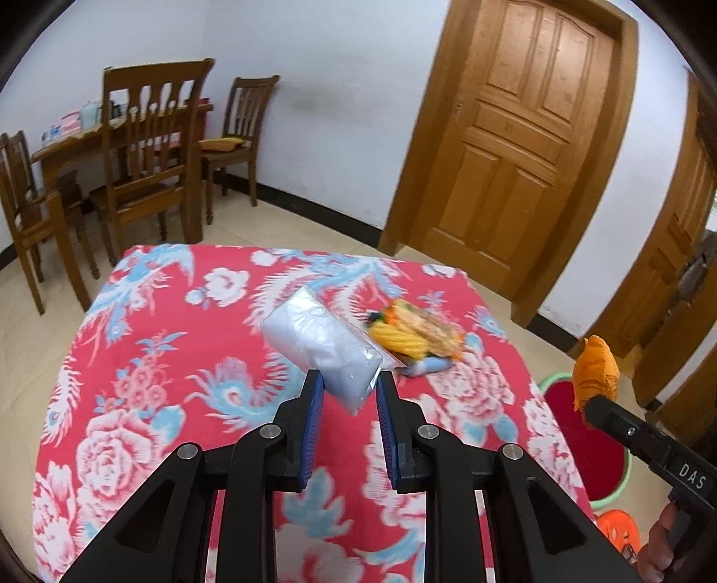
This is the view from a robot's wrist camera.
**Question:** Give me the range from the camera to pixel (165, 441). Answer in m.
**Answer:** 0.166

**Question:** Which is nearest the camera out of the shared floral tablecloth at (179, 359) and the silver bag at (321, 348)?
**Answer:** silver bag

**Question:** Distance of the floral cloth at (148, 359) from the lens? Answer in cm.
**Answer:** 21.4

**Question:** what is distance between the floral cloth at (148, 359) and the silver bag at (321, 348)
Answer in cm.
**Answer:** 20.9

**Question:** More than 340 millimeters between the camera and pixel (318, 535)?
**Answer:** no

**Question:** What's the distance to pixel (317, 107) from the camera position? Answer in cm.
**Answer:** 129.5

